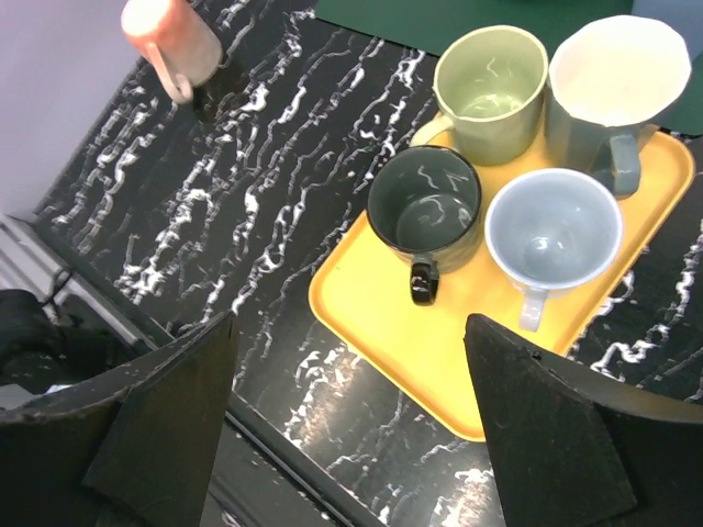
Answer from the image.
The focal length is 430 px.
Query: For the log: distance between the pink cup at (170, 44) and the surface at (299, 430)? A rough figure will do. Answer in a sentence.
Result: The direct distance between the pink cup at (170, 44) and the surface at (299, 430) works out to 0.46 metres.
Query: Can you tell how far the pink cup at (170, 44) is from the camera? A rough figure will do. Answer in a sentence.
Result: Seen from the camera, the pink cup at (170, 44) lies at a depth of 0.51 metres.
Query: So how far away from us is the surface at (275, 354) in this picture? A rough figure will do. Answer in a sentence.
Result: The distance between the lens and the surface at (275, 354) is 0.43 metres.
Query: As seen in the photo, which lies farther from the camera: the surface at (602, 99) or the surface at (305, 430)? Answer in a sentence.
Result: Seen from the camera, of the surface at (602, 99) and the surface at (305, 430) the further one is the surface at (305, 430).
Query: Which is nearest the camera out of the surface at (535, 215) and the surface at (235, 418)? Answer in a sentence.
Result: Comparing the surface at (535, 215) and the surface at (235, 418), the smaller distance from the camera belongs to the surface at (535, 215).
